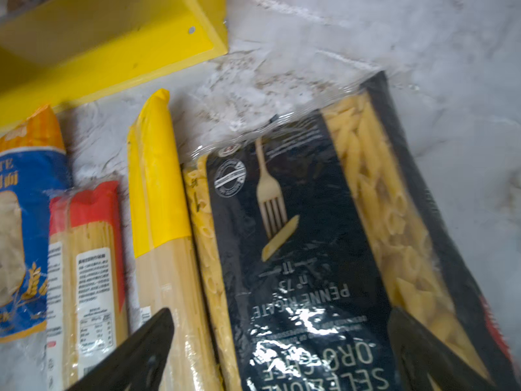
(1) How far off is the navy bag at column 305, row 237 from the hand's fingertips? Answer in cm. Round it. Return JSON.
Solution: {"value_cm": 6}
